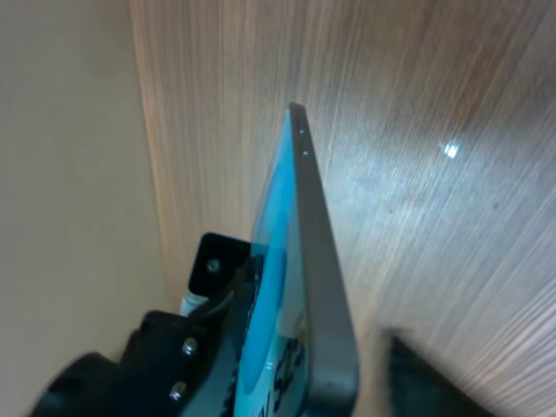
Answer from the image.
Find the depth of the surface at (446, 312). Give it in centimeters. That's 40.9 cm.
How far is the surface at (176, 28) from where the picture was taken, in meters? Close to 0.412 m.
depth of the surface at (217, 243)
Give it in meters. 0.235 m.
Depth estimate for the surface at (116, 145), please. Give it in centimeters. It's 50.6 cm away.
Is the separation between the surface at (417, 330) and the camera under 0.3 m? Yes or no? No.
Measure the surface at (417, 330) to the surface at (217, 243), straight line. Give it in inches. Roughly 12.6 in.
